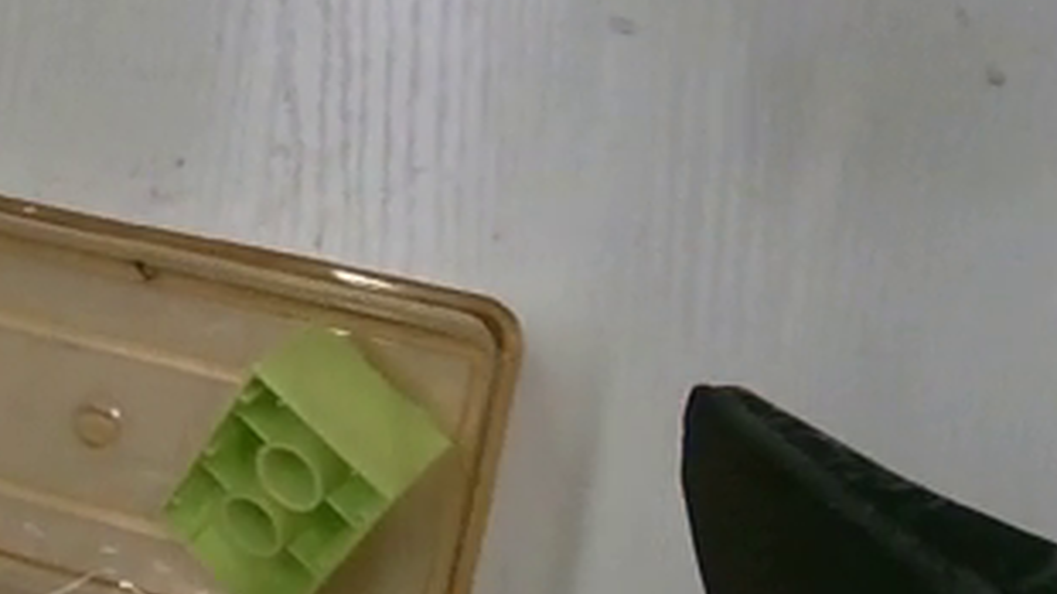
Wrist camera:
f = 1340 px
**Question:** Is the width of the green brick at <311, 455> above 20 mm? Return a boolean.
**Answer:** True

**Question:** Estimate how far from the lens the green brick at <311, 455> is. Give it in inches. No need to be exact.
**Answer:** 9

